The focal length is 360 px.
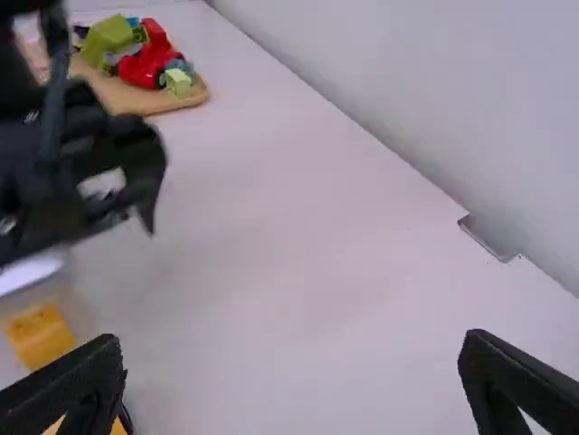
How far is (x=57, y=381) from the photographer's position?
7.0 centimetres

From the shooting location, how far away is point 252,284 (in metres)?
0.311

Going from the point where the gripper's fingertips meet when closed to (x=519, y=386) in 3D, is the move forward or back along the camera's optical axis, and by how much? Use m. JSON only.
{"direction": "back", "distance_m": 0.024}

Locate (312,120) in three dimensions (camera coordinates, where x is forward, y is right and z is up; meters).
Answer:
(0.497, 0.031, 0.142)

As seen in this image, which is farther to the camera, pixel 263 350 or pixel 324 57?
pixel 324 57

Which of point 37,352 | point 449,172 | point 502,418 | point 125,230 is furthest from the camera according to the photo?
point 449,172

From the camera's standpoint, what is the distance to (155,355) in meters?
0.261

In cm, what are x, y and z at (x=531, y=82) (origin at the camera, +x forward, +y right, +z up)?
(33.4, 22.9, 13.2)

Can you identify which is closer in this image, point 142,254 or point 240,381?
point 240,381

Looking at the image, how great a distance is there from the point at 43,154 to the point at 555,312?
0.412 m

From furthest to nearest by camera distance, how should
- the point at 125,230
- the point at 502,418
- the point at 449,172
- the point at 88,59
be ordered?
the point at 88,59
the point at 449,172
the point at 125,230
the point at 502,418

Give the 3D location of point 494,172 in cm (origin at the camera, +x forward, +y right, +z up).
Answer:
(39.2, 22.7, 5.5)

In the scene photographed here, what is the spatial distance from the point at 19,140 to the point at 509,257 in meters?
0.416

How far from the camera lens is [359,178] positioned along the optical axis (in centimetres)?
42.4

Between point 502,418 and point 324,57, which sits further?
point 324,57

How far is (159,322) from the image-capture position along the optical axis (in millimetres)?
278

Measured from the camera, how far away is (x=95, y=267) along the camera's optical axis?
303mm

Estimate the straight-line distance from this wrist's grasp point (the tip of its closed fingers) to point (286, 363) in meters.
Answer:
0.188

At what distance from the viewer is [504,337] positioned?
12.00 inches

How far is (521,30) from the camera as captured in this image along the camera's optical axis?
32.7 centimetres

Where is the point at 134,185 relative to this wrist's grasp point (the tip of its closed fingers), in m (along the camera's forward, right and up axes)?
(0.099, -0.086, 0.055)

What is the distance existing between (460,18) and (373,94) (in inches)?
5.81

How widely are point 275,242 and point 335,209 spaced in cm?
8.1

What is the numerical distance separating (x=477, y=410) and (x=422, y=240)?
298mm

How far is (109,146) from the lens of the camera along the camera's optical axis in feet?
0.565

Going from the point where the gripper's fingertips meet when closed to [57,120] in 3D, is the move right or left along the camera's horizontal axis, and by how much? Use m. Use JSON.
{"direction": "left", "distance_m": 0.105}

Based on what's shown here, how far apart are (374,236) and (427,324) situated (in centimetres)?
10.0
